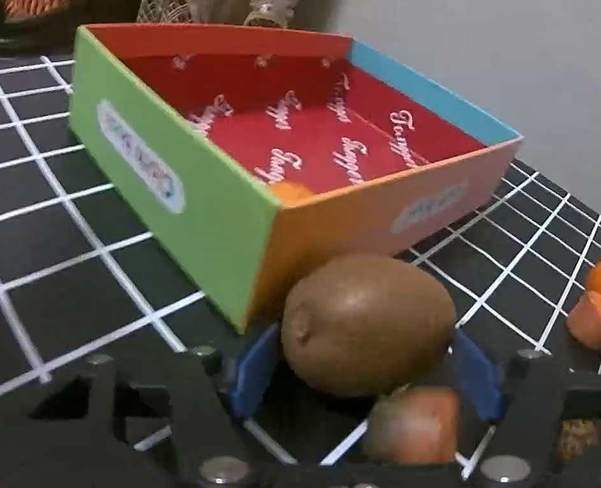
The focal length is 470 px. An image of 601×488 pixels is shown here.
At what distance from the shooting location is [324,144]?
0.31 m

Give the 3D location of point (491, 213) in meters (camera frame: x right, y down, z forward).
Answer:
(0.133, -0.021, 0.316)

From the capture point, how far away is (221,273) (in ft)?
0.53

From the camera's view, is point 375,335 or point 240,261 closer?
point 375,335

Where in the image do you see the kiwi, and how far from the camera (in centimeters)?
[368, 330], 12.0 centimeters

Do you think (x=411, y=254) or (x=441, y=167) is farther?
(x=411, y=254)

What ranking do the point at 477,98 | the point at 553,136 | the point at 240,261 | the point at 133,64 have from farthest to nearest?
the point at 477,98 > the point at 553,136 > the point at 133,64 > the point at 240,261

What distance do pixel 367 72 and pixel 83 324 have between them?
0.29 m

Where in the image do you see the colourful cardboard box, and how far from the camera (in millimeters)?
(224,228), 151 millimeters

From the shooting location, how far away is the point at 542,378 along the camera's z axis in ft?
0.26

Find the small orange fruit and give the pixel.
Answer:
(294, 191)

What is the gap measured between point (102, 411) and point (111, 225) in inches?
5.15

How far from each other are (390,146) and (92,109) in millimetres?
218

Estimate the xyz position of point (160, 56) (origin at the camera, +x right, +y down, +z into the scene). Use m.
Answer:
(-0.080, -0.102, 0.244)

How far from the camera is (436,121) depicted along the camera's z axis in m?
0.33

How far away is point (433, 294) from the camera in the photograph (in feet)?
0.43

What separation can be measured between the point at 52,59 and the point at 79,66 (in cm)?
13.0

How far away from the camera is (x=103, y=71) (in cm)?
18.6

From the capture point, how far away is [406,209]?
0.663 ft

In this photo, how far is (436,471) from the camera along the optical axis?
56 mm
